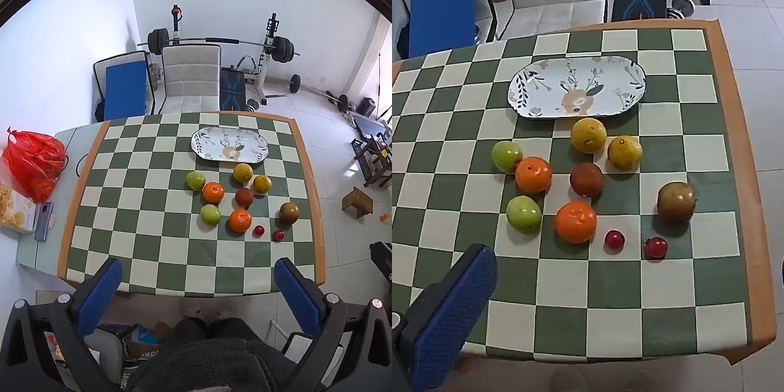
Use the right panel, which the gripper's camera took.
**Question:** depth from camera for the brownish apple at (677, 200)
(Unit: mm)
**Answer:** Its depth is about 500mm.

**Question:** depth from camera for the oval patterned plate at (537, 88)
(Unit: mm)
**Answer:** Its depth is about 678mm.

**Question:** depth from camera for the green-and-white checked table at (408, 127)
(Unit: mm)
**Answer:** Its depth is about 648mm.

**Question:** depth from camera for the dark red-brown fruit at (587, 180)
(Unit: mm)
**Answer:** Its depth is about 528mm.

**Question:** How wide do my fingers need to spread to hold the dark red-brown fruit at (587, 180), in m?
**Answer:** Looks like 0.055m.

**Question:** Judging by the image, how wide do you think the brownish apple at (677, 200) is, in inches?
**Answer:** 2.3in wide.

